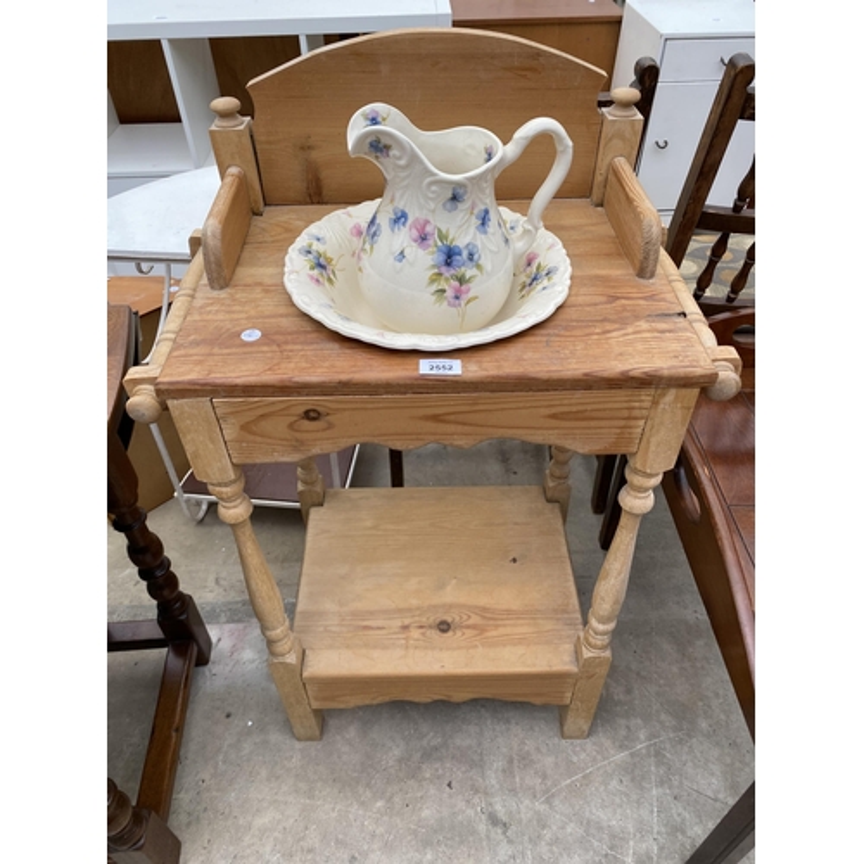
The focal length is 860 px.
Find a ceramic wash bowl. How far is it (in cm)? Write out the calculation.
Pixel: (355, 317)
Opposite edges: (285, 275), (565, 296)
Size in pixels = sqrt((565 - 285)**2 + (296 - 275)**2) = 281 px
Real size ~ 35.4 cm
Distance = focal length * real size / size in pixels = 860 * 35.4 / 281 = 108.3 cm
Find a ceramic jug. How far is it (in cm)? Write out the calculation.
Pixel: (443, 220)
Opposite edges: (425, 332), (458, 127)
Size in pixels = sqrt((458 - 425)**2 + (332 - 127)**2) = 208 px
Real size ~ 24.2 cm
Distance = focal length * real size / size in pixels = 860 * 24.2 / 208 = 100.1 cm
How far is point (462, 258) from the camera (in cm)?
99.7
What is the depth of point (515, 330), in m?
0.990
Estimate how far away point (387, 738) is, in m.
1.537
